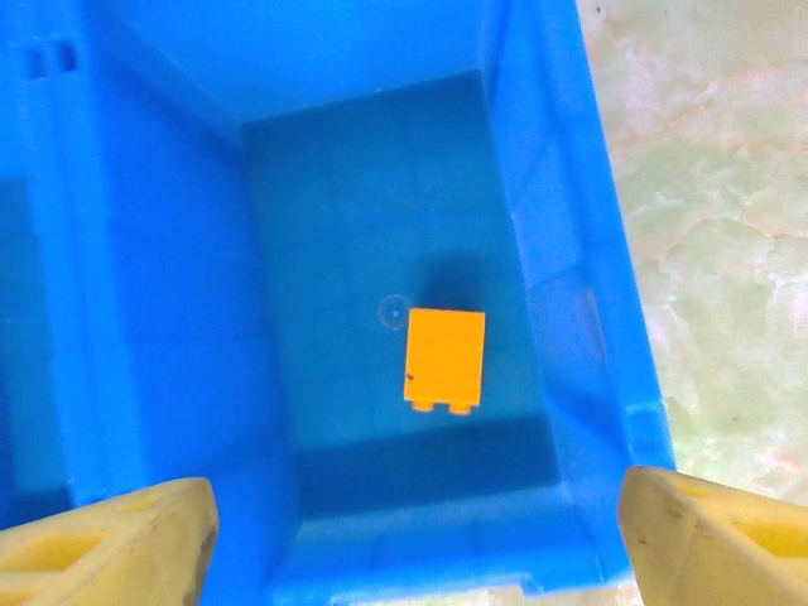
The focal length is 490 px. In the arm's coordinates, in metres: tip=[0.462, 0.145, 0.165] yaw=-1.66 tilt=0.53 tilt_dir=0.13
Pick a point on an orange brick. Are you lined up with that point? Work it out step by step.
Orange brick: pixel (442, 360)
Going straight down, the gripper lands at: (451, 413)
Offset right in the picture ≈ -0.002 m
Offset up in the picture ≈ 0.022 m
Picture right, in the arm's axes = (cos(yaw), sin(yaw)) = (cos(-1.66), sin(-1.66)) = (-0.089, -0.996)
Picture up, in the arm's axes = (-sin(yaw), cos(yaw)) = (0.996, -0.089)
Move = offset right * picture right + offset up * picture up = -0.002 * (-0.089, -0.996) + 0.022 * (0.996, -0.089) = (0.022, 0.000) m
New position = tip + move = (0.462, 0.145) + (0.022, 0.000) = (0.484, 0.145) m
Length of the move = sqrt(0.022^2 + 0.000^2) = 0.022 m
Lined up (within 0.02 m)? 0.022 >= 0.02, so no
